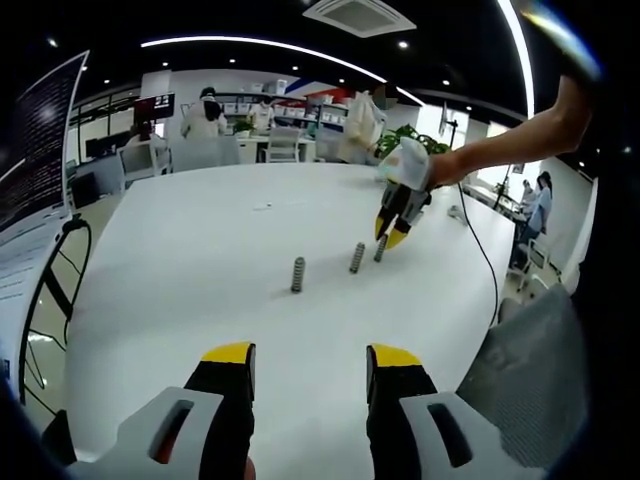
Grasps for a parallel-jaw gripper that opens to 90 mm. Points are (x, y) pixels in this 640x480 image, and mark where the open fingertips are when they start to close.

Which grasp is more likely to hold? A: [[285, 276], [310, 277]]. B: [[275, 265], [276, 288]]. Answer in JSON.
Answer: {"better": "A", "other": "misses"}

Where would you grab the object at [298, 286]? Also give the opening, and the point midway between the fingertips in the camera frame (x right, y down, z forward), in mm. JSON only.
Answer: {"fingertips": [[285, 268], [311, 286]], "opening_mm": 51, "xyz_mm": [-23, 40, 301]}

